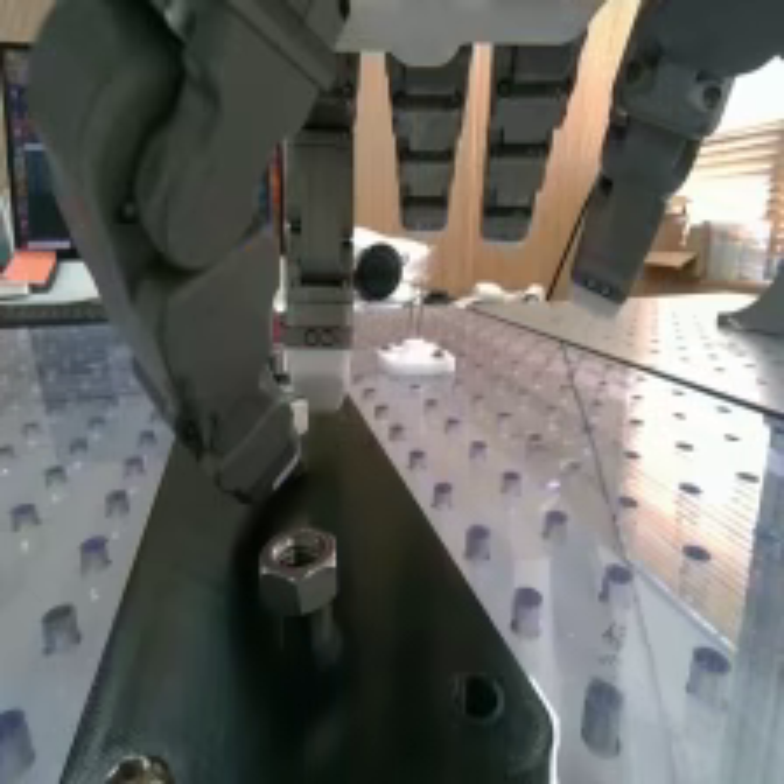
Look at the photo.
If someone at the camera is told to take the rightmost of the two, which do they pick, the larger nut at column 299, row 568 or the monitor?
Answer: the larger nut
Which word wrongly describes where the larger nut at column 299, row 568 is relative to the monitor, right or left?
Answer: left
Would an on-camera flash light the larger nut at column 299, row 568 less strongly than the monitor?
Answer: no
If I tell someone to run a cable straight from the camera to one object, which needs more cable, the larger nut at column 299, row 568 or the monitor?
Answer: the monitor
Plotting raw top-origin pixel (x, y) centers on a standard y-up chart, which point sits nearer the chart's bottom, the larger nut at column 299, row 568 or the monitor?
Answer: the monitor
